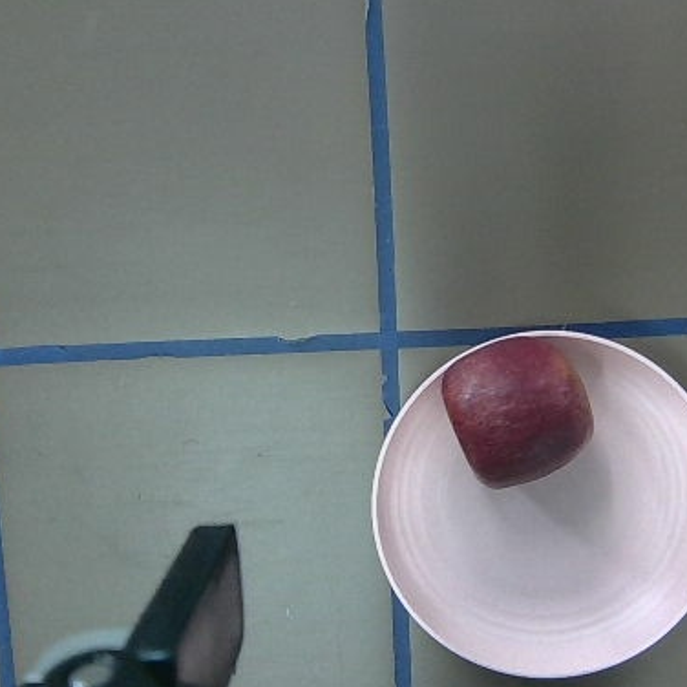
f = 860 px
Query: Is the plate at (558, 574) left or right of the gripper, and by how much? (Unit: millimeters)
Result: Right by 55 mm
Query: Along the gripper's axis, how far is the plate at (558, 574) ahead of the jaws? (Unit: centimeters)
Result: Approximately 31.8 cm
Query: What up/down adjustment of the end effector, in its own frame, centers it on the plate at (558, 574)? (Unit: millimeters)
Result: Down by 169 mm
